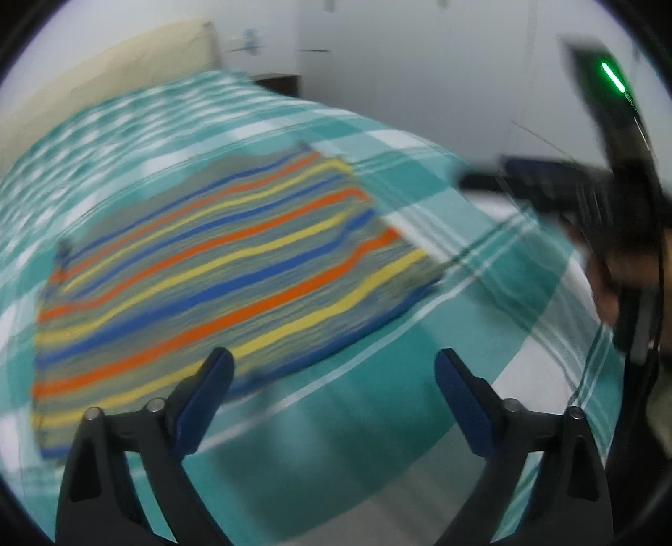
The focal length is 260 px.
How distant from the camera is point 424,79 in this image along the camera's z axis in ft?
2.62

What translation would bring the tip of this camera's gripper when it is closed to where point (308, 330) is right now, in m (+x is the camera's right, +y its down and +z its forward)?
(-0.014, -0.001, 0.031)

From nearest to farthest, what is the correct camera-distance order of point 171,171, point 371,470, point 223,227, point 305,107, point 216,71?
point 371,470
point 223,227
point 171,171
point 305,107
point 216,71

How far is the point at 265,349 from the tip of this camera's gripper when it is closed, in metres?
0.05

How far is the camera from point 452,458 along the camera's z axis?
0.11 metres

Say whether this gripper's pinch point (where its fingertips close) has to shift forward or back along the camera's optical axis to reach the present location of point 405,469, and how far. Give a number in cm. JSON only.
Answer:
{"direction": "back", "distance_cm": 2.2}

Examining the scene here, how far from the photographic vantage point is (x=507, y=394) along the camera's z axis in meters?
0.13

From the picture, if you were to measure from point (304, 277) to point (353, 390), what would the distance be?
8.7 cm

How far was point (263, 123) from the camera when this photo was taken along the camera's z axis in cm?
40.5

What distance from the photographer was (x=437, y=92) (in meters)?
0.79

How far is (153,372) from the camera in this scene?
136 millimetres

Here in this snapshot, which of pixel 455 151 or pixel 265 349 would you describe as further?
pixel 455 151

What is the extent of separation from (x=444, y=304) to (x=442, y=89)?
1044mm

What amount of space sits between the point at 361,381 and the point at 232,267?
127 millimetres

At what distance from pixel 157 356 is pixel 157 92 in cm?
132.0

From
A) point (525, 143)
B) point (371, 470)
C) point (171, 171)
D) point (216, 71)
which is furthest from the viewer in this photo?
point (216, 71)

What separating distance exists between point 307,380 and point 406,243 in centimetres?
12.8

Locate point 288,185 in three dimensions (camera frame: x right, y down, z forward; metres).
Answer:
(-0.045, -0.097, 0.258)

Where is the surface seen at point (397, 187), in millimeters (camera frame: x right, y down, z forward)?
(77, -105, 280)

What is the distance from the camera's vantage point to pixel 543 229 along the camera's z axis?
9.86 inches

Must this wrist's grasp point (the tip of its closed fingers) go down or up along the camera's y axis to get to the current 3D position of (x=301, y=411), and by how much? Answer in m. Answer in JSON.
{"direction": "down", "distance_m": 0.042}

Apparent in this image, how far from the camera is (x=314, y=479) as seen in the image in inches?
4.14

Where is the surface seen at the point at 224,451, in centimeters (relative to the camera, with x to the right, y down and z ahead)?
(-6.0, 9.8, 11.1)

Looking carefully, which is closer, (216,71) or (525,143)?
(525,143)

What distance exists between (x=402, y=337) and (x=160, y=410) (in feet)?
0.48

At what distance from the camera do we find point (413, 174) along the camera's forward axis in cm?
29.5

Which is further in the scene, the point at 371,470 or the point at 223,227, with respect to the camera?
the point at 223,227
